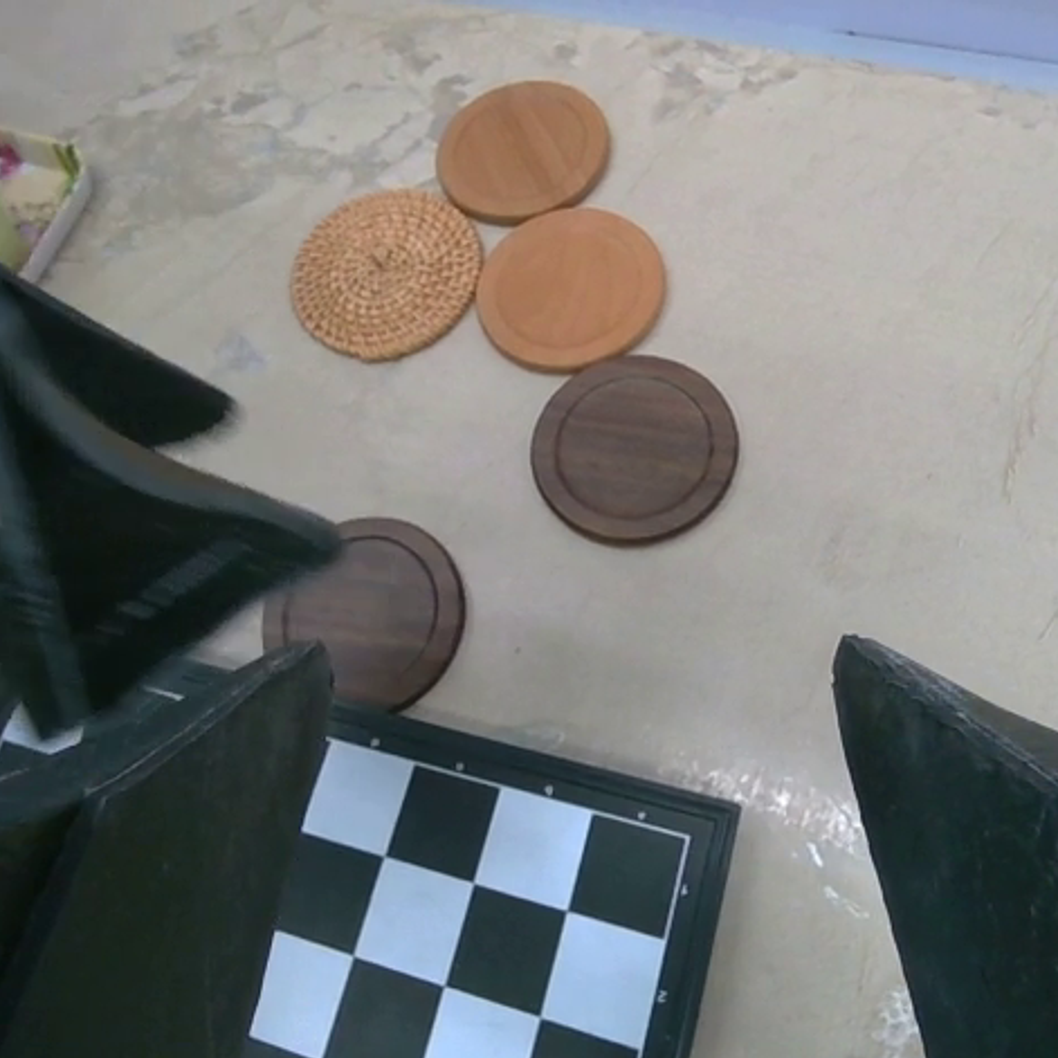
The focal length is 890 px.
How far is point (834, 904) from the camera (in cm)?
32.0
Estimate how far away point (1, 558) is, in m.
0.169
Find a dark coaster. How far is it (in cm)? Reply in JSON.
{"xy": [636, 439], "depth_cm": 38.7}
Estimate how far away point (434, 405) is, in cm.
41.4
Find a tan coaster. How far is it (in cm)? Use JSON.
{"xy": [385, 270], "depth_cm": 43.9}
